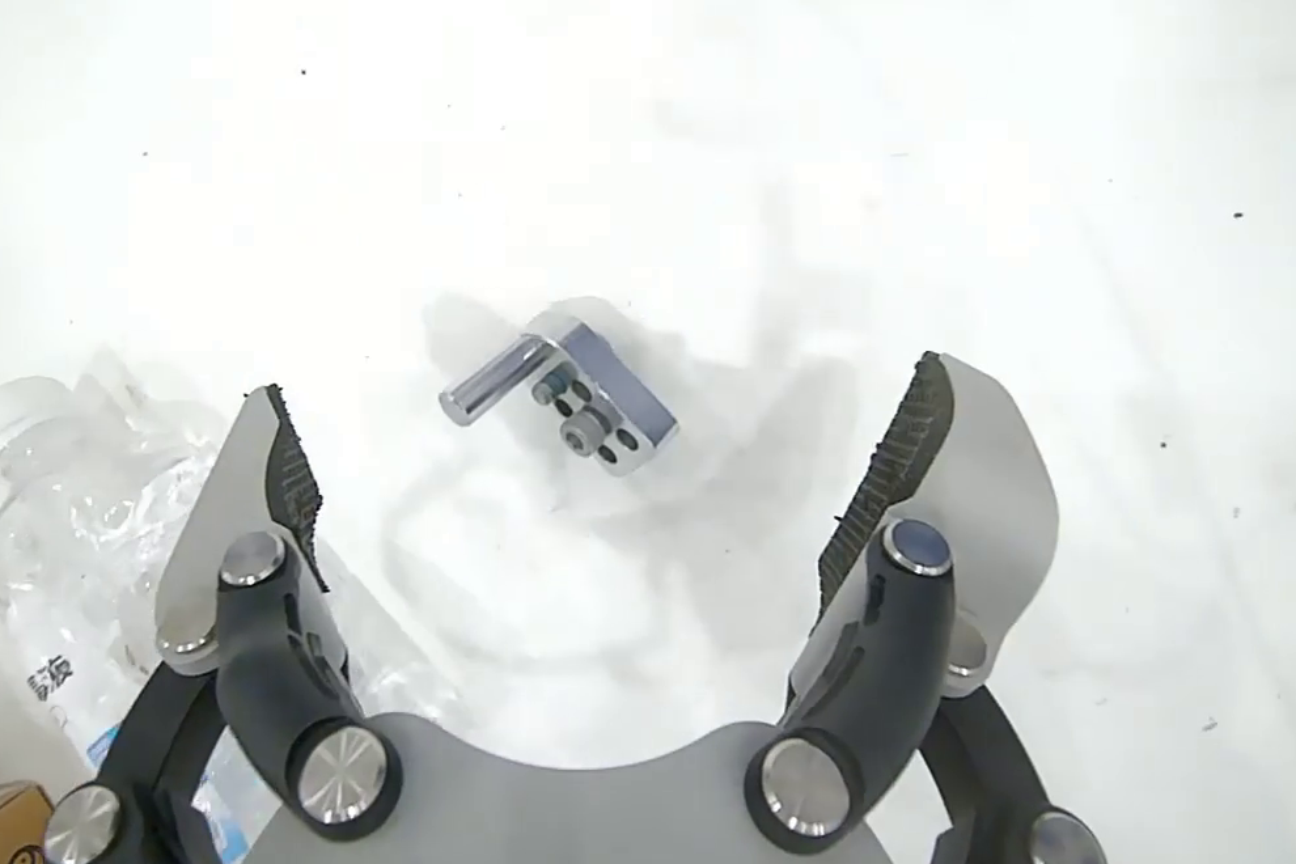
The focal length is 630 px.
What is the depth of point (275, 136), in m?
0.177
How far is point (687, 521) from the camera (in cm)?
16.3
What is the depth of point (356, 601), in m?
0.199
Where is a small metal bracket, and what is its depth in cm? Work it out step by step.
Position in the image: (615, 422)
Opposite edges: (501, 349), (614, 475)
Size in pixels = sqrt((614 - 501)^2 + (475 - 349)^2) = 169 px
Physical size ≈ 4.1 cm
Depth = focal length * physical size / size in pixels = 630 * 4.1 / 169 = 15.3 cm
